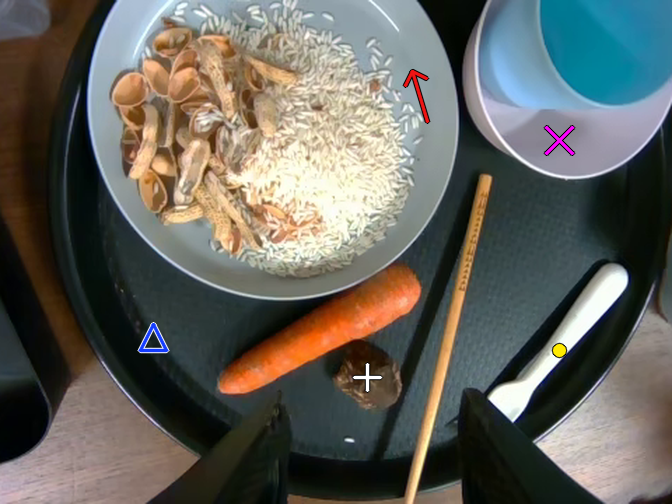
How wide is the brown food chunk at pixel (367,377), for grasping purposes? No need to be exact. Around 0.04 metres
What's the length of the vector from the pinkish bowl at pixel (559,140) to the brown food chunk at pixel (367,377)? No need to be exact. Around 0.18 metres
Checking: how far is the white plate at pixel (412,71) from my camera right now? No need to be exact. Around 0.26 metres
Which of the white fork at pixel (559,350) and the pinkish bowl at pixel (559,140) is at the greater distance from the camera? The white fork
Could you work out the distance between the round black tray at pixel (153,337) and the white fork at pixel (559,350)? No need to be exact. Around 0.26 metres
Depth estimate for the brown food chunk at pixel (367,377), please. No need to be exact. Around 0.27 metres
